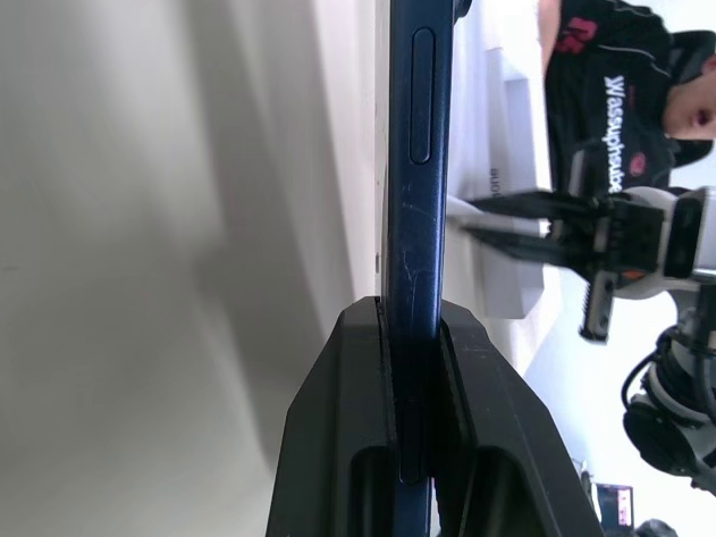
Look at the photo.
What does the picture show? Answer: A black gripper holds a dark blue phone edge-on over a pale surface, with another robot arm, a white box and a person in a black shirt in the background.
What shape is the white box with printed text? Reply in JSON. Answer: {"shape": "rectangular"}
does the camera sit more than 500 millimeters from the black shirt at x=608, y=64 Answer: yes
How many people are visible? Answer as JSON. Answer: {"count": 1}
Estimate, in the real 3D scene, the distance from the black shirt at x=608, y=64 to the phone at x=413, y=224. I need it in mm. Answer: 1072
